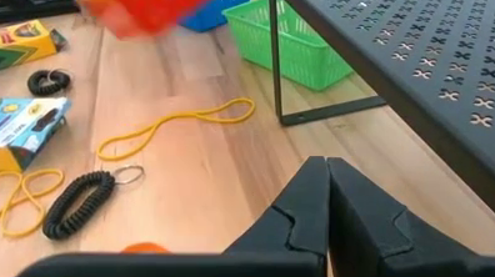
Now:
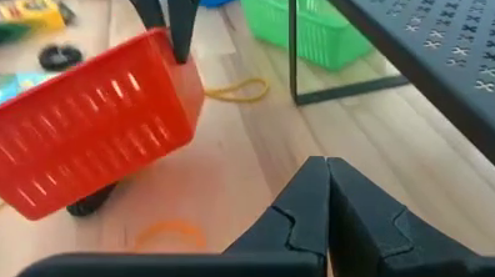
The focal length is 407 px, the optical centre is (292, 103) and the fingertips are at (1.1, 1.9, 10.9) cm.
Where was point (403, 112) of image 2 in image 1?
[390, 132]
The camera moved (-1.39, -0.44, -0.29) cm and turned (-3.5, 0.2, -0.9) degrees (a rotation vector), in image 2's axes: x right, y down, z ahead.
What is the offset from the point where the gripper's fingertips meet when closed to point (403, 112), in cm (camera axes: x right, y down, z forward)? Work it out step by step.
In image 1: (390, 132)
Lens distortion: small
With the camera's turn undone = (390, 132) rotated by (3.5, -0.2, 0.9) degrees = (388, 109)
Shift in x = 388 − 403 = -15 px
Pixels from centre = 388 − 292 = 96 px
Depth = (focal length × move right − pixels from centre × move ahead) / shift = (407 × (-1.39) − 96 × (-0.29)) / (-15) = (-565.73 − (-27.84)) / (-15) = -537.89 / (-15) = 35.9 cm
Right of the camera = (x − centre x) × depth / focal length = (403 − 292) × 35.9 / 407 = 9.8 cm
Down from the camera = (y − centre y) × depth / focal length = (112 − 103) × 35.9 / 407 = 0.8 cm
Offset = (right, down, depth) − fingertips = (9.8, 0.8, 35.9) − (1.1, 1.9, 10.9) = (8.7, -1.1, 25.0) cm
Would closing now pinch that exact spot? no
